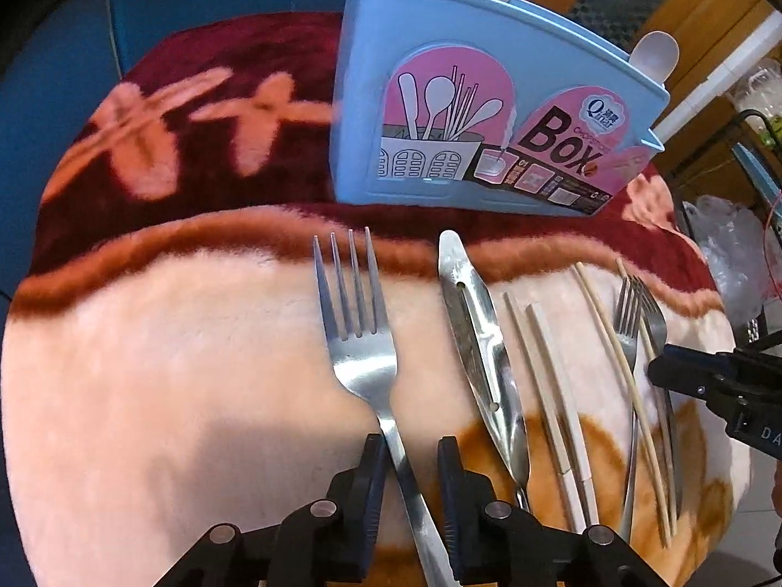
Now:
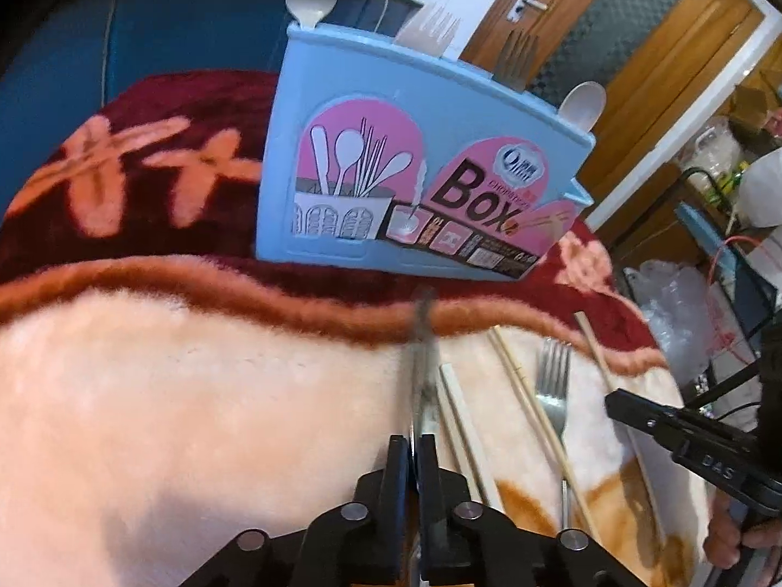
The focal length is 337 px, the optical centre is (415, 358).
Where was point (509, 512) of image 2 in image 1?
[586, 445]
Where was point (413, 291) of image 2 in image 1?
[498, 229]
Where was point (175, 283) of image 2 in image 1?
[258, 236]
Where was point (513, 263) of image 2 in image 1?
[588, 201]
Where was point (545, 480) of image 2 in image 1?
[618, 415]
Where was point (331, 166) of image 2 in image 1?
[421, 112]
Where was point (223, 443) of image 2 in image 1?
[333, 391]
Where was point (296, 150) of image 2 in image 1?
[382, 96]
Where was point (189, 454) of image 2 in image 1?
[298, 406]
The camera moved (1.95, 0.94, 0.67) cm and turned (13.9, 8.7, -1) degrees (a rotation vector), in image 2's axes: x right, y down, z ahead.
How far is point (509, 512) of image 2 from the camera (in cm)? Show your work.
Same point in image 1: (586, 445)
Lens distortion: too large to triangulate
Depth by eye: about 13.6 cm
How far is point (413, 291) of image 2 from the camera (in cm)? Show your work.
Same point in image 1: (498, 229)
Lens distortion: too large to triangulate
Depth by eye: about 17.5 cm
